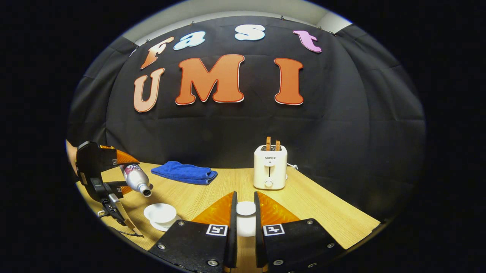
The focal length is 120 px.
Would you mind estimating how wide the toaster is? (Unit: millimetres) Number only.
126
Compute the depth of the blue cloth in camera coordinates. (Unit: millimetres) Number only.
560
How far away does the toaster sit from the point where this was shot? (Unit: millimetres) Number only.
427
